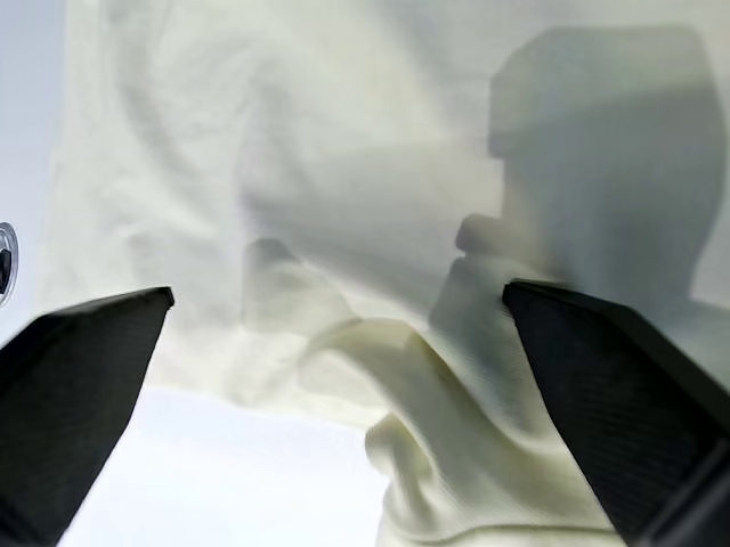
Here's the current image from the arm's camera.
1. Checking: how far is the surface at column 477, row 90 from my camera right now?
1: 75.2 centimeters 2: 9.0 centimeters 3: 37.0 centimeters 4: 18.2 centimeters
2: 9.0 centimeters
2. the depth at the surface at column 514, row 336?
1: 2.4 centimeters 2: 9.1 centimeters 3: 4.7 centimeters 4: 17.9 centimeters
2: 9.1 centimeters
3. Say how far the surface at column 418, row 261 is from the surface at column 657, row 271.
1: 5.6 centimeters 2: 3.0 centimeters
1: 5.6 centimeters
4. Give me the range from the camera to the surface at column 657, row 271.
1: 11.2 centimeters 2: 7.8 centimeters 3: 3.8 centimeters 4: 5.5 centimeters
2: 7.8 centimeters
